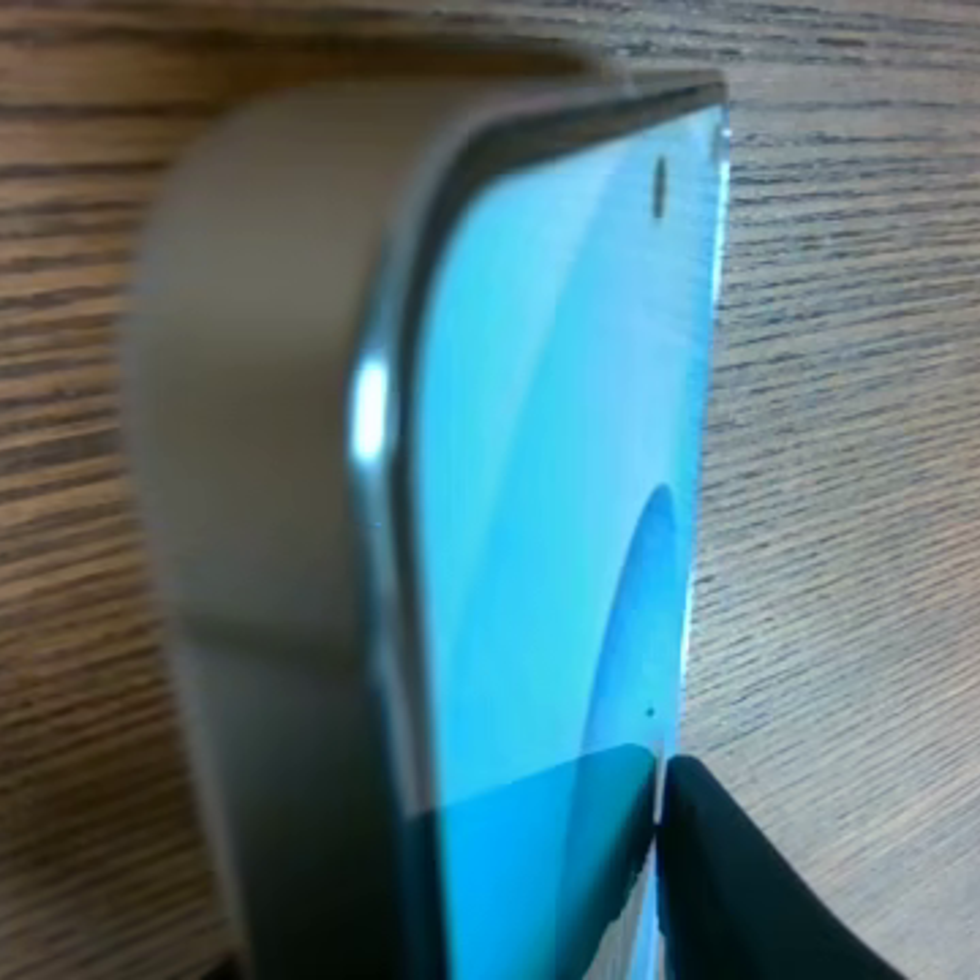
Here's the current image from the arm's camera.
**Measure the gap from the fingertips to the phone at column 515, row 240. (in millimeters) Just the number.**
60

